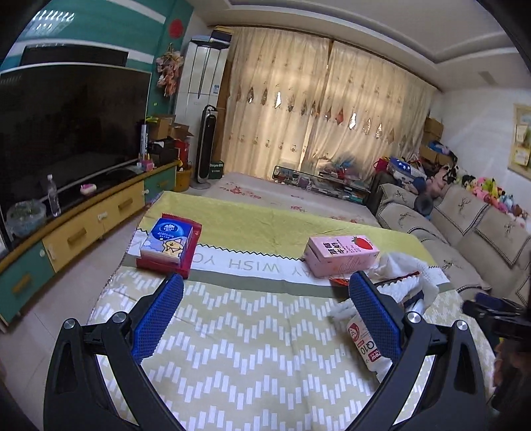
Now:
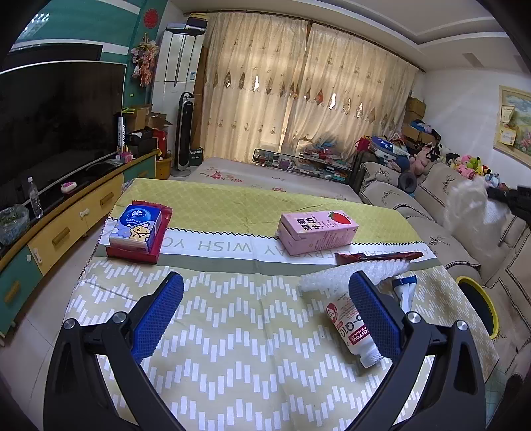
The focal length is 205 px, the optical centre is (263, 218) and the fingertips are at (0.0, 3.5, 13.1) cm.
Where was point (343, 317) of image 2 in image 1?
[365, 337]
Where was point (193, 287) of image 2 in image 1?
[224, 304]
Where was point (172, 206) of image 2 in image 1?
[201, 222]
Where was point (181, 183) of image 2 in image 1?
[209, 199]
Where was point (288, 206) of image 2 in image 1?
[313, 228]
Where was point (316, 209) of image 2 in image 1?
[339, 233]
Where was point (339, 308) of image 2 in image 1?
[361, 328]
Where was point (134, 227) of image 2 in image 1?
[167, 242]
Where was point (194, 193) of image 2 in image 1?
[222, 211]
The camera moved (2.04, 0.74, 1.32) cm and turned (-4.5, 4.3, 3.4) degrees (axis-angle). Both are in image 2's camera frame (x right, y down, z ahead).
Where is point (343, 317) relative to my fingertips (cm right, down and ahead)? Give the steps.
In image 1: (365, 337)
Lens distortion: too large to triangulate
Depth ~ 16.3 cm
Right of the camera ~ 7.4 cm
Down from the camera ~ 9.2 cm
Offset = (right, down, depth) - fingertips = (7.4, 9.2, 16.3) - (0.0, 3.5, 13.1) = (7.4, 5.7, 3.2) cm
Would the fingertips close on that exact spot? no
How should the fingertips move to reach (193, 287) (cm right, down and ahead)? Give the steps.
In image 1: (224, 304)
Lens distortion: too large to triangulate
Depth ~ 19.6 cm
Right of the camera ~ -7.4 cm
Down from the camera ~ 7.2 cm
Offset = (right, down, depth) - fingertips = (-7.4, 7.2, 19.6) - (0.0, 3.5, 13.1) = (-7.4, 3.7, 6.5) cm
Would the fingertips close on that exact spot? no
